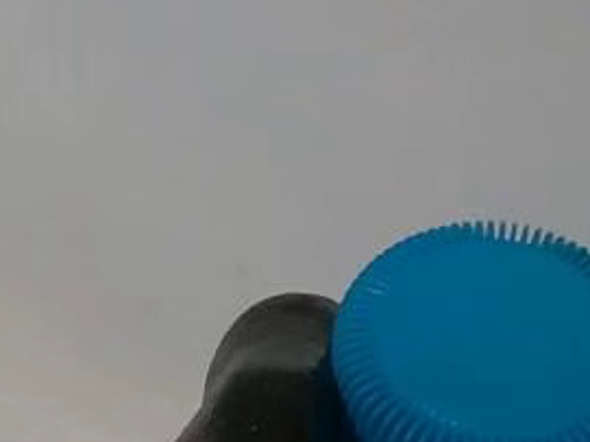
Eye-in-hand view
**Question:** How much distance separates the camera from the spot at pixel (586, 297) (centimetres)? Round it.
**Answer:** It's 8 cm away.

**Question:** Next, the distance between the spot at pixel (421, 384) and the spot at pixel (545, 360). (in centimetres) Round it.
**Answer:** Straight line: 1 cm.

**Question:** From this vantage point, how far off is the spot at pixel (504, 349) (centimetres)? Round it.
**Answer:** That's 7 cm.

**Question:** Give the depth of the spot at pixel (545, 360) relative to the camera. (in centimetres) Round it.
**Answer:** Roughly 7 cm from the viewpoint.

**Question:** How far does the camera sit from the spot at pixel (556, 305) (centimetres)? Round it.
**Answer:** Close to 8 cm.

